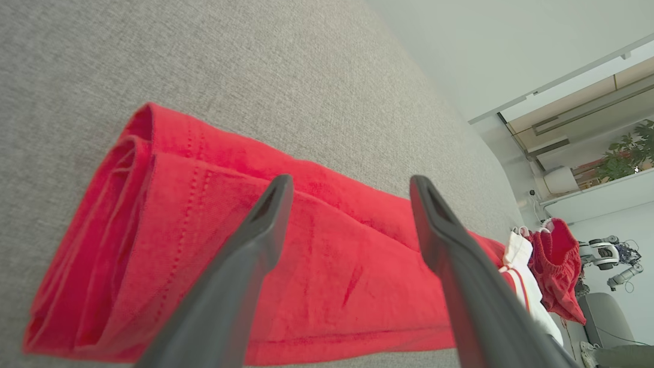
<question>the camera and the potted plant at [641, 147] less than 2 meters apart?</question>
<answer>No.</answer>
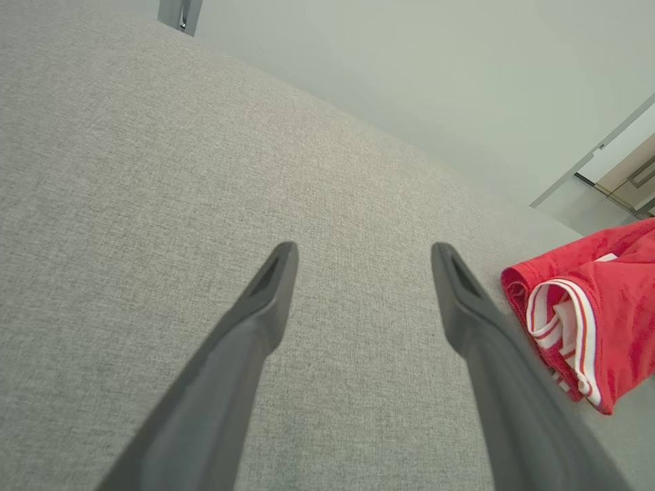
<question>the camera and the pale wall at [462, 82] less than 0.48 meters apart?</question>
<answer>No.</answer>
